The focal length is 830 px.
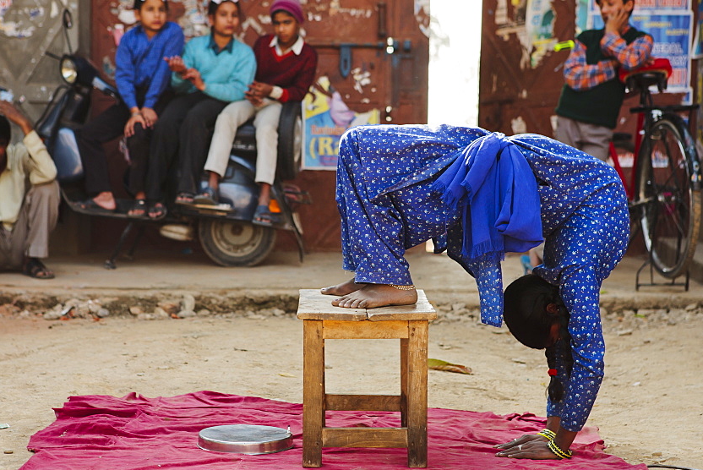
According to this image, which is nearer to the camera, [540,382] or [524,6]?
[540,382]

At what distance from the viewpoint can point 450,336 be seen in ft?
16.3

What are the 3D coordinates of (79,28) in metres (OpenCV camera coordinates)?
(-2.24, -1.70, 6.79)

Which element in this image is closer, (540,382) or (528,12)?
(540,382)

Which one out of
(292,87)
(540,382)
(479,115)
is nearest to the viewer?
(540,382)

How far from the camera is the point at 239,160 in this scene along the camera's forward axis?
6277 mm

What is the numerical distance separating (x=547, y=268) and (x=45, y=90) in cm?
520

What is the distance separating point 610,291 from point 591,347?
9.68 feet

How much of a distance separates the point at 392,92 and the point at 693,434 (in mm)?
4679

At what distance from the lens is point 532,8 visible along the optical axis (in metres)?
7.36

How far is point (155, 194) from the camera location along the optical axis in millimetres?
6166

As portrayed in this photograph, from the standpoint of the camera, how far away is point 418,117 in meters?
7.30

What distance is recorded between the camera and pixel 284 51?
6.56 metres

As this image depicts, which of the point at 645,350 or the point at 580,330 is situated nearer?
the point at 580,330

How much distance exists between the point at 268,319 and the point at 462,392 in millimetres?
1748

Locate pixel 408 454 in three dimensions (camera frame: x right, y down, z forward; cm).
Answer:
(19, 72, 272)

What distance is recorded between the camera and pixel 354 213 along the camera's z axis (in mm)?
2742

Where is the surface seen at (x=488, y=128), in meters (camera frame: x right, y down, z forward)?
(1.32, -1.03, 8.00)

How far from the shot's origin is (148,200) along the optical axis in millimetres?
6192

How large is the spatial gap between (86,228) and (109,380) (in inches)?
138

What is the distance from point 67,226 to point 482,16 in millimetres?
4310

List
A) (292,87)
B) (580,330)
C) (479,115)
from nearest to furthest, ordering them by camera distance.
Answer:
(580,330) < (292,87) < (479,115)

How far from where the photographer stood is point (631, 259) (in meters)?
7.03
